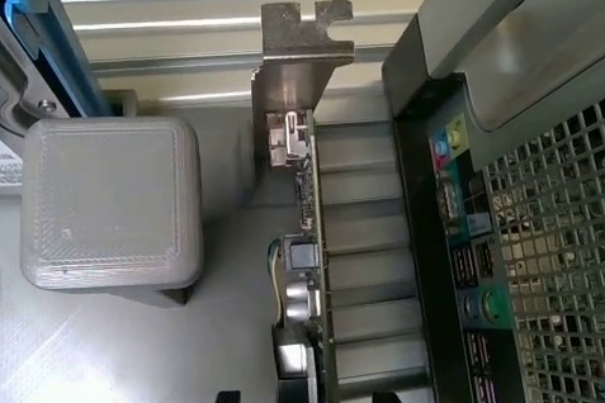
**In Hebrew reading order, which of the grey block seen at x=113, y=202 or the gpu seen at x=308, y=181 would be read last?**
the grey block

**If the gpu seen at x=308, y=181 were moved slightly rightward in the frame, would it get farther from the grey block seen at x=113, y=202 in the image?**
yes

